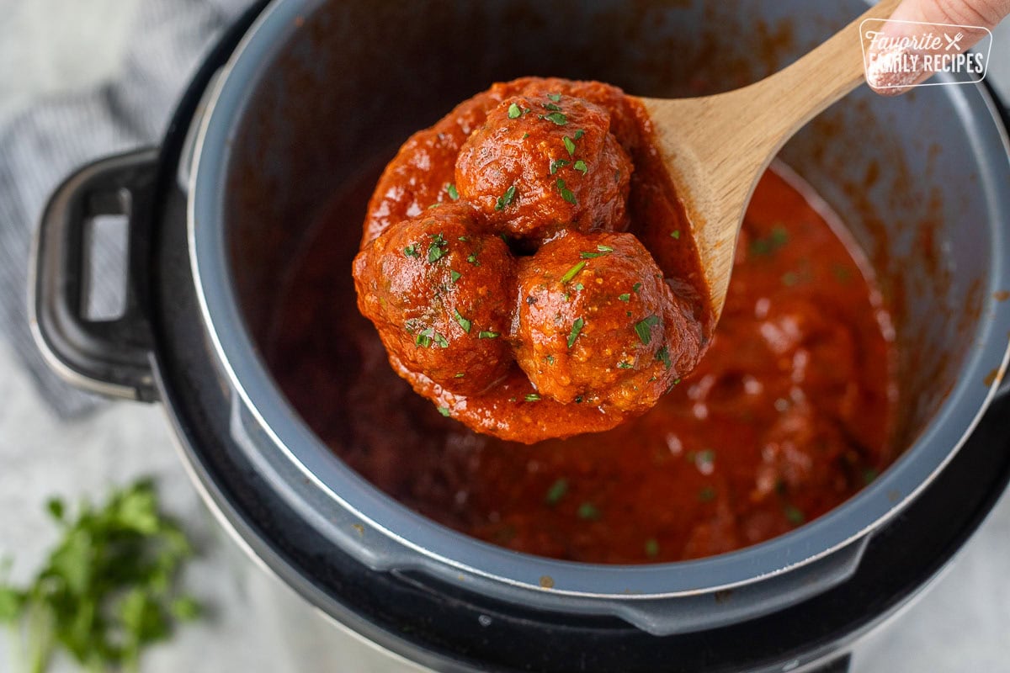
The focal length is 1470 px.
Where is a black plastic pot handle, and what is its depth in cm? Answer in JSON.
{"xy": [66, 278], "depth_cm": 41.3}
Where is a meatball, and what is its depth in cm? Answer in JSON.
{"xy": [440, 297], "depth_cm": 33.7}
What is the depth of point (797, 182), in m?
0.513
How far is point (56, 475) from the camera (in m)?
0.553
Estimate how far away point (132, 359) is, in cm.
40.8
